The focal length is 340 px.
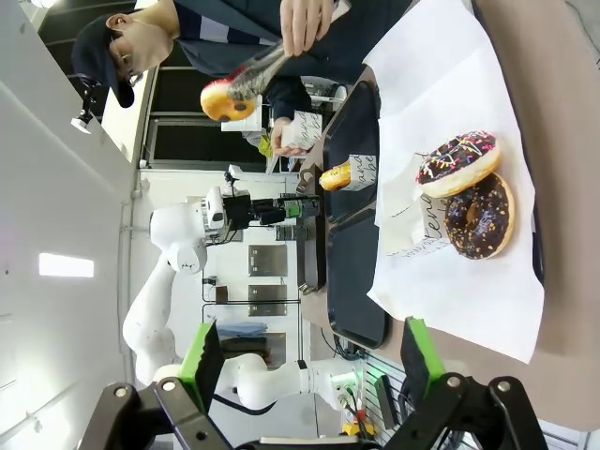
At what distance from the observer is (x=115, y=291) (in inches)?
142.14

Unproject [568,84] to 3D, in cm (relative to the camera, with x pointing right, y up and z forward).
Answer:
(23.6, 12.9, 21.1)

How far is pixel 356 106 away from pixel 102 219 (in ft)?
11.846

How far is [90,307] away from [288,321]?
2.539 meters

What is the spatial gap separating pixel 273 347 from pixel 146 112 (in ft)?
11.947

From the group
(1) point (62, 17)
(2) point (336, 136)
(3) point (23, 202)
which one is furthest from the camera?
(1) point (62, 17)

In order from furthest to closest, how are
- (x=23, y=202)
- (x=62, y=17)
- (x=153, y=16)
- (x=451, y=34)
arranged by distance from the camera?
(x=62, y=17), (x=23, y=202), (x=153, y=16), (x=451, y=34)

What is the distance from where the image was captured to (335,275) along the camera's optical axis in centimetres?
84.9

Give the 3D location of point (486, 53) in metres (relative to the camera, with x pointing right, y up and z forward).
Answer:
(0.199, 0.190, 0.291)

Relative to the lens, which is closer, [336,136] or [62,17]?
[336,136]

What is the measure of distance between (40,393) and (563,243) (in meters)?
3.055

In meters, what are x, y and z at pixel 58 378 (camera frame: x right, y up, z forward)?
(-2.066, -1.251, 2.179)

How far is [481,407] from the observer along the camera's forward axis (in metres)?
0.081

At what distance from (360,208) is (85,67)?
662mm

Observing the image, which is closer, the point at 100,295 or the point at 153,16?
the point at 153,16

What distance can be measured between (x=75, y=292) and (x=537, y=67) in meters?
3.511

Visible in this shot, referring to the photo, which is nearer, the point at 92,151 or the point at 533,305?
the point at 533,305

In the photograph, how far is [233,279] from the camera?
4.402m

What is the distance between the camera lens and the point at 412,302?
436 mm

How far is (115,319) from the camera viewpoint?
3.511 m

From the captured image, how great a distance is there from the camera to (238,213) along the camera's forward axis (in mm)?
749

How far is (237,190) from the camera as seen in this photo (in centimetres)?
75.7

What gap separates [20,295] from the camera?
1.887 metres
